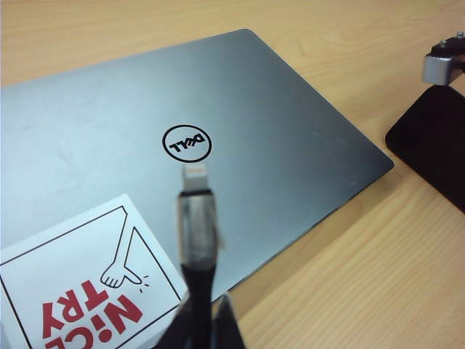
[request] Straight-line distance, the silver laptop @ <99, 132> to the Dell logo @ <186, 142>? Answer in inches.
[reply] 2.6 in
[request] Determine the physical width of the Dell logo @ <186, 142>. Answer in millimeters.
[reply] 40 mm
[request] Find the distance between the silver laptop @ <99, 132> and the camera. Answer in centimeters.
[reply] 25.6 cm
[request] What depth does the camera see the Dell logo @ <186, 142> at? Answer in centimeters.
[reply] 27.1 cm
